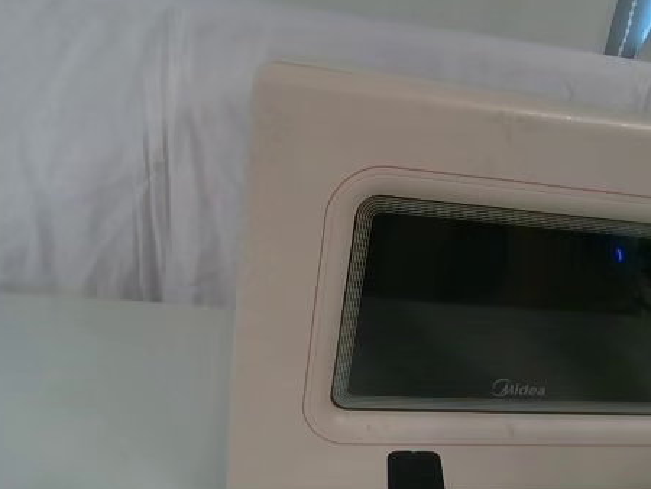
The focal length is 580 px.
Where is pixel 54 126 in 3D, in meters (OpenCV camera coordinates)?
(-0.268, -0.117, 0.599)

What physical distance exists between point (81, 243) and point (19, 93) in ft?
0.52

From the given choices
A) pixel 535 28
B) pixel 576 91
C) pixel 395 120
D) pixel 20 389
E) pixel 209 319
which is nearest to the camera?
pixel 395 120

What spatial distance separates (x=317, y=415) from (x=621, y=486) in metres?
0.22

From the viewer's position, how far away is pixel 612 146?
277 mm

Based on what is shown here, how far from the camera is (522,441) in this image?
13.18 inches

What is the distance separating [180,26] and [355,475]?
0.46 meters

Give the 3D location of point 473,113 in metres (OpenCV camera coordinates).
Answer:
(0.069, -0.061, 0.264)

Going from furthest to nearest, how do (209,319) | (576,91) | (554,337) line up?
(576,91)
(209,319)
(554,337)

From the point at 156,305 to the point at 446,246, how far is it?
37.8 centimetres

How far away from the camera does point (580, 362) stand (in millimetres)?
329

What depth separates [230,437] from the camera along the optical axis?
0.31 m

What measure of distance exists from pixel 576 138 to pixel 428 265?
9.7 centimetres

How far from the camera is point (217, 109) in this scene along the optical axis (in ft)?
1.98

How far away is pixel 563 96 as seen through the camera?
62.2cm

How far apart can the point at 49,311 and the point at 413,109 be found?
0.43 metres

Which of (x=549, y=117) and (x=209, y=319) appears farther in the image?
(x=209, y=319)

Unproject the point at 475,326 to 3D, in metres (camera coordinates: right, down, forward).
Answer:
(0.083, 0.046, 0.312)

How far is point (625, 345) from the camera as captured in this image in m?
0.33

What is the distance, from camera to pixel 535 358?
324 mm

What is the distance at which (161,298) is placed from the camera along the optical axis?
2.159 feet

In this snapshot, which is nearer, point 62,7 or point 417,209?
point 417,209

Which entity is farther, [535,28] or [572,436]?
[535,28]
